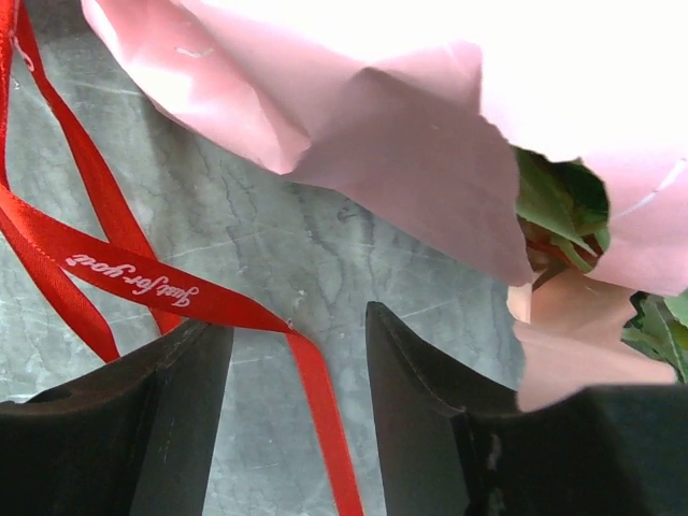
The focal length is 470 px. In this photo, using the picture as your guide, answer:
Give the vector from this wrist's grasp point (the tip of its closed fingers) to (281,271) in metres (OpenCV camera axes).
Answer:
(-0.005, -0.014, 0.005)

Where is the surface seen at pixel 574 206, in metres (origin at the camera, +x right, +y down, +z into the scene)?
(0.041, -0.009, 0.086)

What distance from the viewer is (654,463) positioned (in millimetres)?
32

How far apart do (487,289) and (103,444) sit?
0.14m

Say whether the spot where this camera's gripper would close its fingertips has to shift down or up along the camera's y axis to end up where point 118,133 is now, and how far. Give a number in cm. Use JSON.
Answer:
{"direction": "up", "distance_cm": 5.4}

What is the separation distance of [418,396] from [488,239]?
29 millimetres

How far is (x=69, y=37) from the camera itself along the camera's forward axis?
0.12 meters

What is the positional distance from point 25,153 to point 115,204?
29 millimetres

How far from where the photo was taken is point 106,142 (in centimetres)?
13.2

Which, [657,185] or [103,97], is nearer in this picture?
[657,185]

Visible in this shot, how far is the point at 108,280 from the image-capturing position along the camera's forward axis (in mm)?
85

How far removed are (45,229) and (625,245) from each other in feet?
0.32

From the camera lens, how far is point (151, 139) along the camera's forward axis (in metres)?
0.13

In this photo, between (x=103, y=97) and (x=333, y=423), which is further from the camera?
(x=333, y=423)

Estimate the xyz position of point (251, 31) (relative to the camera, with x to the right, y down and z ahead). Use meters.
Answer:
(-0.012, -0.030, 0.061)

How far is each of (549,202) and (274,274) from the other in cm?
9.2

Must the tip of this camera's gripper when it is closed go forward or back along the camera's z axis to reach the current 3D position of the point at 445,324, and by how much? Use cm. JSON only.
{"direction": "forward", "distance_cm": 2.1}

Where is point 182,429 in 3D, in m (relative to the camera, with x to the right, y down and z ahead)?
(-0.033, 0.035, 0.093)

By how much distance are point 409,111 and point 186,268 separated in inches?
4.20

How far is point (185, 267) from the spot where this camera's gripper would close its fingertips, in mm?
39

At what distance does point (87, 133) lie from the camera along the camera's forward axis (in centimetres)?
13.0

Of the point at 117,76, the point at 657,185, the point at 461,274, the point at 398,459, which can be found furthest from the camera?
the point at 461,274

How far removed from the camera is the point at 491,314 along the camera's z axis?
0.17 meters

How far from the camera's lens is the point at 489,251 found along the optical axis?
0.280 ft

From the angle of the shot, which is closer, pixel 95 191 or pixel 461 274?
pixel 95 191

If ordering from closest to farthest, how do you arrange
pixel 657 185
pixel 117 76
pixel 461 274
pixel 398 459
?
pixel 657 185
pixel 398 459
pixel 117 76
pixel 461 274

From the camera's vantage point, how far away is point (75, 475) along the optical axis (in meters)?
0.05
